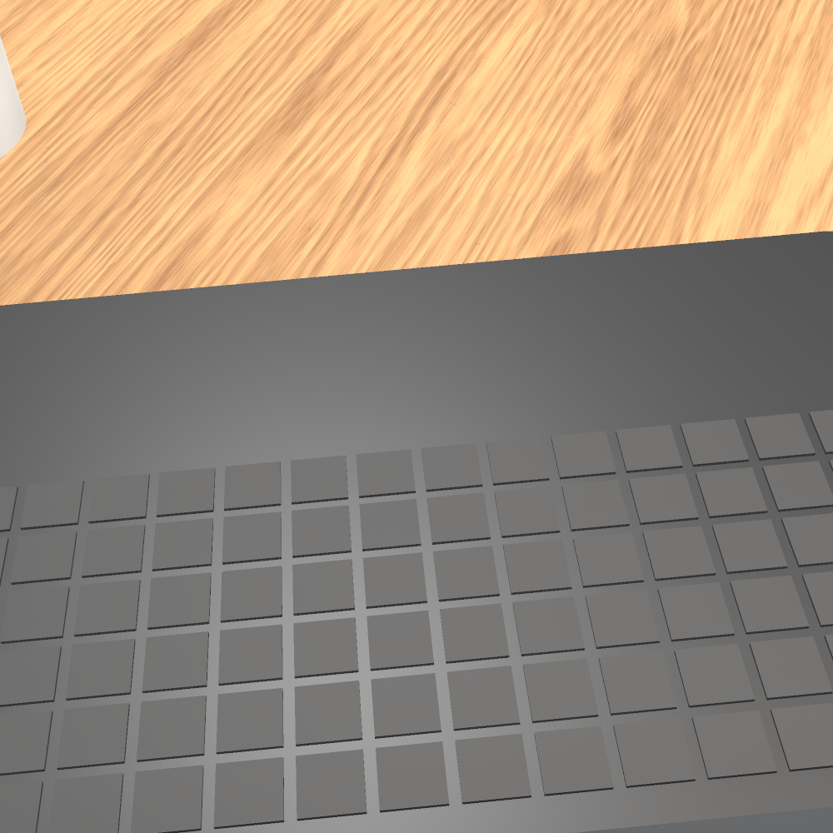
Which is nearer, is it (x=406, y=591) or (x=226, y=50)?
(x=406, y=591)

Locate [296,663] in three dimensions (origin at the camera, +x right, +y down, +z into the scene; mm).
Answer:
(-30, 62, 317)

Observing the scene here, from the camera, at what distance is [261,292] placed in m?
0.42

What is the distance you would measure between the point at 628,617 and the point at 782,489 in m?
0.06

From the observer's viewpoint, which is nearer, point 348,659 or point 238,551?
point 348,659

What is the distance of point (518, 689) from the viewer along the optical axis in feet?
1.02

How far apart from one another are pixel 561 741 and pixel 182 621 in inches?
4.03

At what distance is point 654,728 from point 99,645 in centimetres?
14.1

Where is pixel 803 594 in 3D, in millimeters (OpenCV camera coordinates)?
(100, 46, 325)

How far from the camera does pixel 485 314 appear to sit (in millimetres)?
406

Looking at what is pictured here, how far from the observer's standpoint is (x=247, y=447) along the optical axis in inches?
14.59

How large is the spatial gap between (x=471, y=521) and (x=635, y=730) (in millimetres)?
75

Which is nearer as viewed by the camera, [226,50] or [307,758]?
[307,758]

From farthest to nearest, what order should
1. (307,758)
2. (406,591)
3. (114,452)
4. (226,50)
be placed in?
(226,50) → (114,452) → (406,591) → (307,758)

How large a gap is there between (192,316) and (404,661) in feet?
0.50

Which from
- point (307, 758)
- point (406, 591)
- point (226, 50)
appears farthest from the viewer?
point (226, 50)

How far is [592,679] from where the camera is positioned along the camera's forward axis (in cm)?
31.1

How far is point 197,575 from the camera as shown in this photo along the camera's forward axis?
1.107ft

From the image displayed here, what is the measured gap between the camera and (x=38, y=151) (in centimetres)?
50.6

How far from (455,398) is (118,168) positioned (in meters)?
0.20

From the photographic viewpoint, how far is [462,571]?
1.096 feet

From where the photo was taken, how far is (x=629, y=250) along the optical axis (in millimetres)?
426

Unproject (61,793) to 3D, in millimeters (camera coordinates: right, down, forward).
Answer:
(-83, 88, 295)
